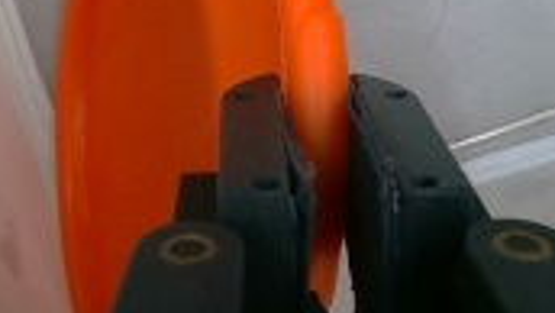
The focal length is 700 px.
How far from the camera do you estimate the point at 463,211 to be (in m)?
0.079

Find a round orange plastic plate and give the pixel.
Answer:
(198,85)

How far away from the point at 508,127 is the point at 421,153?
0.646 feet

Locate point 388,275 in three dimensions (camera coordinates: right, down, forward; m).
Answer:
(0.012, 0.013, 0.080)

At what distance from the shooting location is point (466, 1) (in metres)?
0.252

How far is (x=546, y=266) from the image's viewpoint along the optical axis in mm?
69

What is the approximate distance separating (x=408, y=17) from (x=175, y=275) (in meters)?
0.201

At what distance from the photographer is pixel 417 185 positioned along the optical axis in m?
0.081

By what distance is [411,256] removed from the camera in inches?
3.13

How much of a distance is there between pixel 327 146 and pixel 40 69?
0.544ft

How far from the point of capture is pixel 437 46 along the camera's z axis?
257 mm

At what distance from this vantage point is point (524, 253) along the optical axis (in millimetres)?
71

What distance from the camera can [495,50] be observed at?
10.20 inches

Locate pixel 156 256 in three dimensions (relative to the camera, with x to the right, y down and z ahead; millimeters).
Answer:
(-12, 10, 72)
